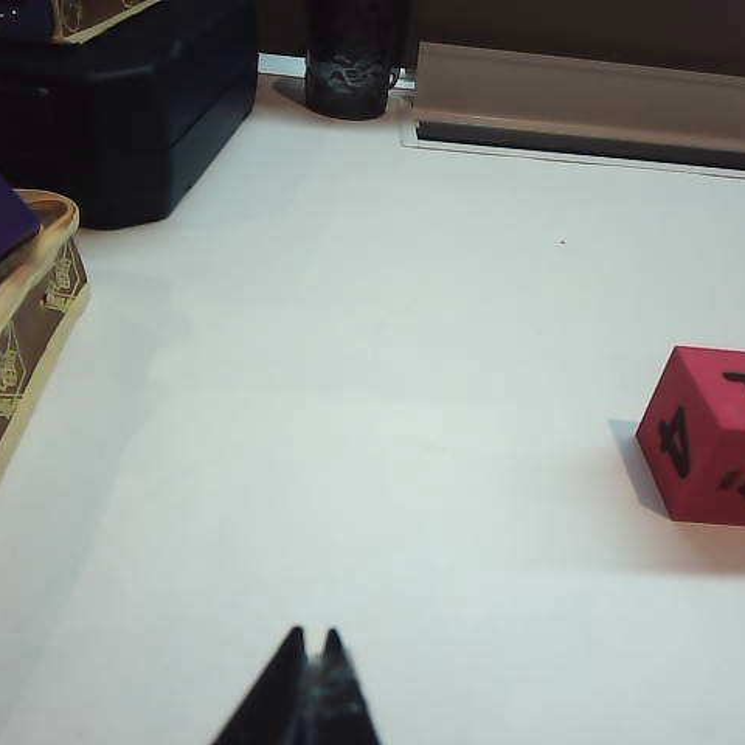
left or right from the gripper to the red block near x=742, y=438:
right
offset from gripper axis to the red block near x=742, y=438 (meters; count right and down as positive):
(0.138, 0.064)
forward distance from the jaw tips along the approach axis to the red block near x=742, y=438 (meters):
0.148
